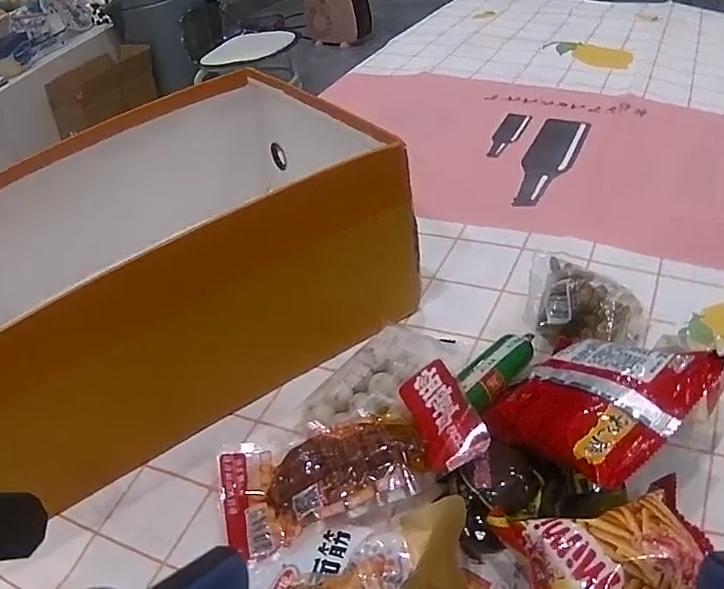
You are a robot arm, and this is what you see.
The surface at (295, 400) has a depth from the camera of 397 mm.
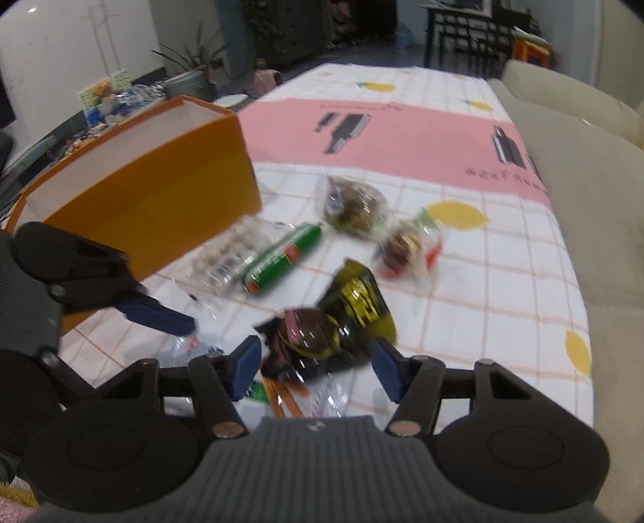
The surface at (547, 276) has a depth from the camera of 224 mm.
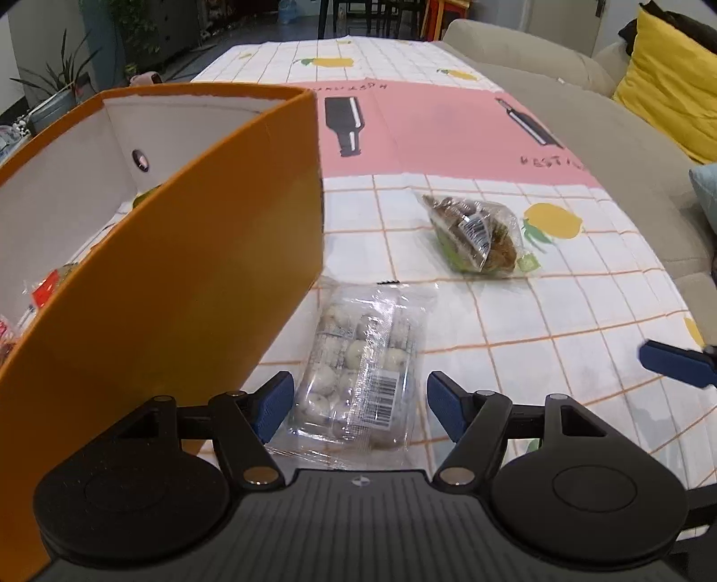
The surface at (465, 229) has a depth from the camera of 192 mm.
